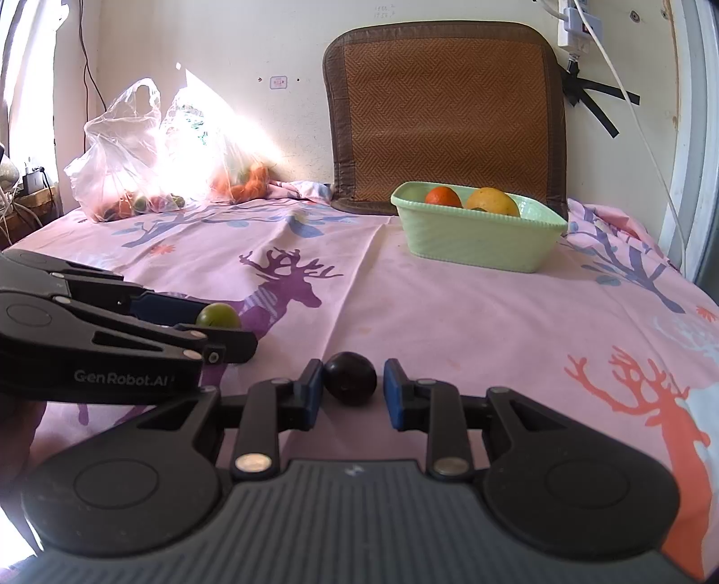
Prompt: What is the depth separation between pixel [351, 365] and pixel [493, 199], the farther of the two, in centimetres?
Response: 17.3

Prompt: How much farther from the viewer is pixel [370, 42] than pixel [517, 44], in centimetres?
Response: 6.4

Prompt: Tell me how far into the scene pixel [300, 395] sits, measured from the camera. [centimetres]
Response: 10.0

Prompt: Report the point-to-point distance between pixel [351, 365] and pixel [517, 44]. [centimetres]
Response: 53.6

